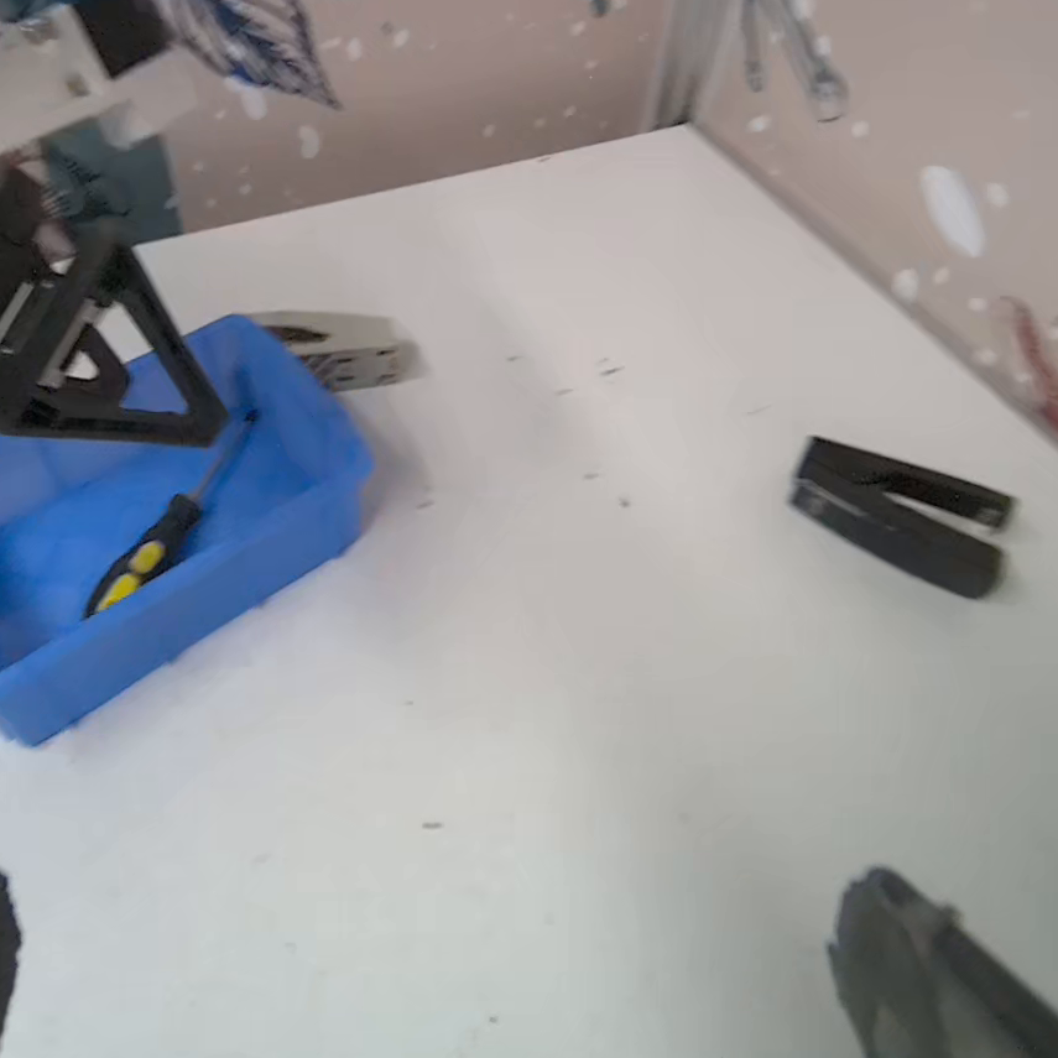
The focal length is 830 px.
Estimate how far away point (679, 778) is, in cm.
35.9
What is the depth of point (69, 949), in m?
0.31
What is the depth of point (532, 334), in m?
0.55
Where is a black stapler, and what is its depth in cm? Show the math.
Location: (851, 485)
Edge pixels: (886, 560), (917, 466)
Apparent size = sqrt((917 - 886)^2 + (560 - 466)^2) = 99 px
Real size: about 5.0 cm
Distance = focal length * real size / apparent size = 830 * 5.0 / 99 = 41.9 cm
